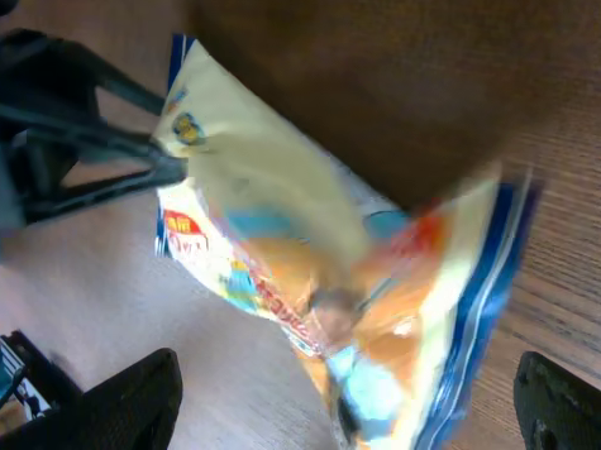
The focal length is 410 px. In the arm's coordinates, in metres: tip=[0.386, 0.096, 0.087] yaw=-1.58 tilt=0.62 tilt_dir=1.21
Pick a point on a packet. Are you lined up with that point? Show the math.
Packet: pixel (380, 285)
Going straight down, the gripper lands at: (469, 266)
Error right in the image ≈ -0.030 m
Error up in the image ≈ -0.008 m
Image right, in the arm's axes = (cos(yaw), sin(yaw)) = (cos(-1.58), sin(-1.58)) = (-0.009, -1.000)
Image up, in the arm's axes = (-sin(yaw), cos(yaw)) = (1.000, -0.009)
Move = error right × image right + error up × image up = -0.030 × (-0.009, -1.000) + (-0.008) × (1.000, -0.009) = (-0.008, 0.030) m
Goal = tip + move = (0.386, 0.096) + (-0.008, 0.030) = (0.378, 0.126) m
Distance to move = √((-0.008)² + 0.030²) = 0.031 m
Lined up (within 0.02 m)? 0.031 ≥ 0.02, so no
